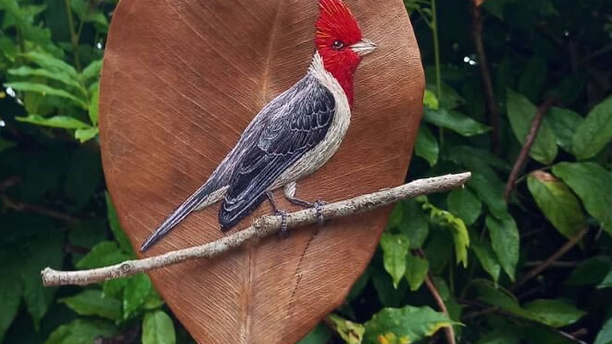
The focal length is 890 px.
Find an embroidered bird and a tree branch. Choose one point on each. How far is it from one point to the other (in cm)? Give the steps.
Embroidered bird: pixel (288, 129), depth ≈ 28.9 cm
Tree branch: pixel (258, 231), depth ≈ 29.0 cm
Difference across the image ≈ 3.5 cm
Depth difference = 29.0 - 28.9 = 0.1 cm
Total distance = √(difference across the image² + depth difference²) = √(3.5² + 0.1²) = 3.5 cm
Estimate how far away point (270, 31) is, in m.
0.30
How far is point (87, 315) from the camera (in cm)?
37.7
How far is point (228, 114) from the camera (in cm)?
29.6
